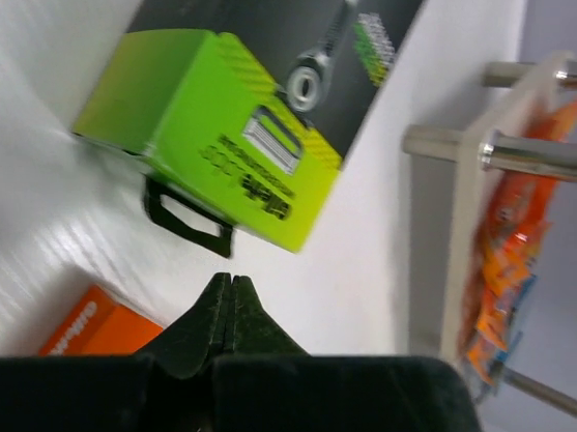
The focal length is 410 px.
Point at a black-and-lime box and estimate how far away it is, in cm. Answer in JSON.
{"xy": [237, 87], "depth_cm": 13.2}
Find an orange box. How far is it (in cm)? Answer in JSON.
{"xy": [98, 327], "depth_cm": 16.0}
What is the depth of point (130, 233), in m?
0.183
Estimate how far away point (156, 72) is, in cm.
12.7
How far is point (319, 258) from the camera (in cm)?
29.9
